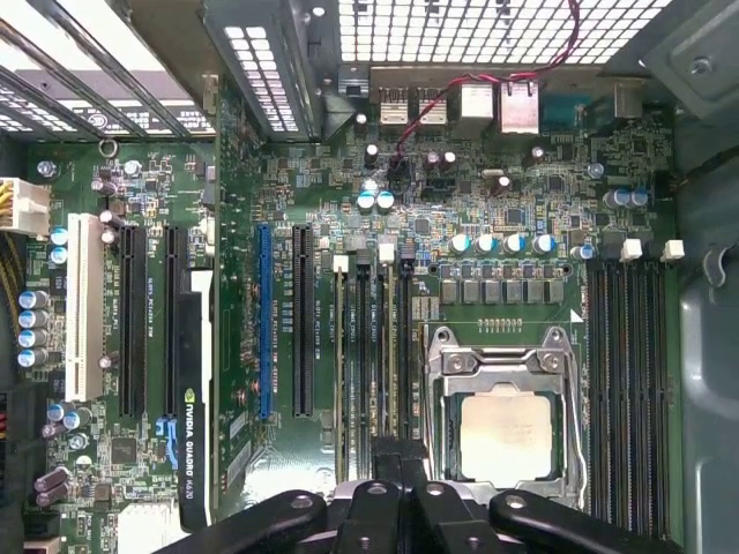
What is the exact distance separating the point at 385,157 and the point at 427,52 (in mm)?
55

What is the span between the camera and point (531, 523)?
0.326 ft

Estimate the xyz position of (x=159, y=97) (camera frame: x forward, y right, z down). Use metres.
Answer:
(0.179, -0.082, -0.074)

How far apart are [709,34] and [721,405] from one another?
0.155m

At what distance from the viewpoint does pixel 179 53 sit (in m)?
0.142

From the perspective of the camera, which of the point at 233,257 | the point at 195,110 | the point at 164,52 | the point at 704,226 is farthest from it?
the point at 704,226

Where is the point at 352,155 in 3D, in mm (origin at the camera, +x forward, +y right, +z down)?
(226, -7, -63)

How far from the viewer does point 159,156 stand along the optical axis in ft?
0.734

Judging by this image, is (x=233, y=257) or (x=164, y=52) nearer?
(x=164, y=52)

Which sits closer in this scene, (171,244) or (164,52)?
(164,52)

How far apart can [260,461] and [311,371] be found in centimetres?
5.0

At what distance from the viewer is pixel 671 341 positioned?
22.5cm

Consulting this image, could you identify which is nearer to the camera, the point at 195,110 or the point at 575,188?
the point at 195,110

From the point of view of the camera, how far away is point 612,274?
0.222 m

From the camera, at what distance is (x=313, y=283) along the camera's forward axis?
0.220 metres

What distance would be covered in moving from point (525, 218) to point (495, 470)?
0.401 feet

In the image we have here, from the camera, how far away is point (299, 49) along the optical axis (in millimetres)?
146

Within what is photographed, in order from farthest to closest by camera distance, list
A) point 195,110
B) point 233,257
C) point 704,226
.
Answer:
point 704,226 > point 195,110 > point 233,257

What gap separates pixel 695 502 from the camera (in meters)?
0.218

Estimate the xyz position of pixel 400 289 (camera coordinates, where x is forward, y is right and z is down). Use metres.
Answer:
(0.222, 0.016, 0.003)

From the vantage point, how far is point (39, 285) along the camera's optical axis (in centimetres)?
21.9

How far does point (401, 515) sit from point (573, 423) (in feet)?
0.451

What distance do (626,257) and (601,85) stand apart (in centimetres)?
7.9
